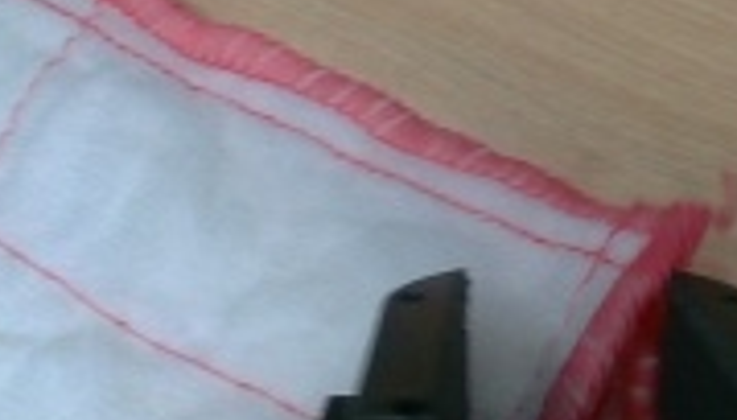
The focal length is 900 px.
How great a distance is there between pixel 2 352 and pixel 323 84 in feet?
0.196

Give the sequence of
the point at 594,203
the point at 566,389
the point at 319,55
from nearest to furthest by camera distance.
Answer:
the point at 566,389, the point at 594,203, the point at 319,55

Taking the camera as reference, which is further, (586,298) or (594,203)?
(594,203)

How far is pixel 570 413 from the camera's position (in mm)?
90

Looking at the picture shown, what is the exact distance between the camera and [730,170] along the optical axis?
12.1cm

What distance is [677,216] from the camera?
117 mm

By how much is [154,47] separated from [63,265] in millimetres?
48

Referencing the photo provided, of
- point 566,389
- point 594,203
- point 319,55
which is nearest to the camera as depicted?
point 566,389

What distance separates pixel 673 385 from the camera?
0.086m

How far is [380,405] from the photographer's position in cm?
7.2

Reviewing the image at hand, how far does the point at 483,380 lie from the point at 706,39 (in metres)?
0.069

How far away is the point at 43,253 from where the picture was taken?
0.113 m

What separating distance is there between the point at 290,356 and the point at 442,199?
0.102ft

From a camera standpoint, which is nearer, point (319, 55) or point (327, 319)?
point (327, 319)

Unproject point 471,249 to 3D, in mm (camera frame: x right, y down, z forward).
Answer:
(12, 5, 104)

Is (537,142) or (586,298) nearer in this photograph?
(586,298)

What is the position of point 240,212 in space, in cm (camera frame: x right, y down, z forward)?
(-1.6, 0.1, 11.9)

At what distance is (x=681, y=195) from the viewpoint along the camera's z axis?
0.395ft

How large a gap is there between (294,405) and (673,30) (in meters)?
0.081

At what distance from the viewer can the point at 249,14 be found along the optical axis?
0.150m

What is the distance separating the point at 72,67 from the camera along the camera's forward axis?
14.4 centimetres

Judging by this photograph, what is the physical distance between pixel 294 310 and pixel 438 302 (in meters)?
0.019

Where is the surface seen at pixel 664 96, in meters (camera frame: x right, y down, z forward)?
(0.043, -0.016, 0.129)
